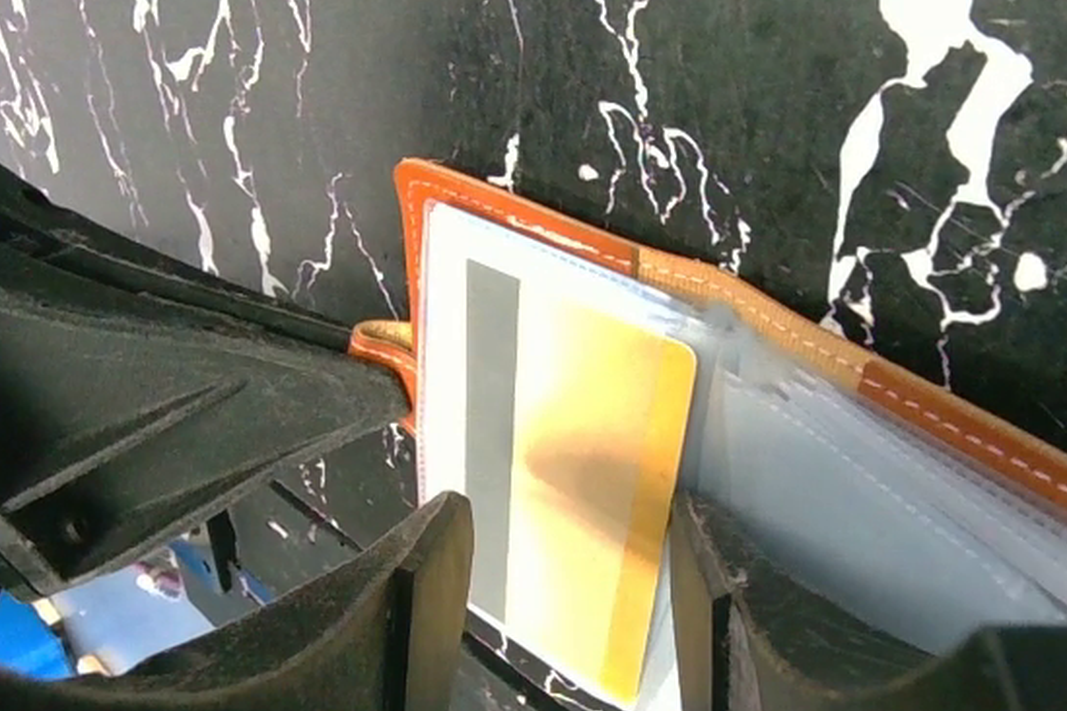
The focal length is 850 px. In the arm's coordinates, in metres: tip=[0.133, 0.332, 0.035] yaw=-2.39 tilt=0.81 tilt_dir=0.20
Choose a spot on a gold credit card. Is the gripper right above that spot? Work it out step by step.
Gold credit card: pixel (591, 441)
Spot straight below the gripper: (593, 492)
Gap right in the picture ≈ -0.001 m
Gap up in the picture ≈ 0.011 m
Picture right, in the arm's axes = (cos(yaw), sin(yaw)) = (cos(-2.39), sin(-2.39)) = (-0.731, -0.683)
Picture up, in the arm's axes = (-sin(yaw), cos(yaw)) = (0.683, -0.731)
Move = gap right × picture right + gap up × picture up = -0.001 × (-0.731, -0.683) + 0.011 × (0.683, -0.731) = (0.008, -0.007) m
Target = tip + move = (0.133, 0.332) + (0.008, -0.007) = (0.141, 0.325) m
Distance to move = √(0.008² + (-0.007)²) = 0.011 m
Lined up (within 0.02 m)? 0.011 < 0.02, so yes
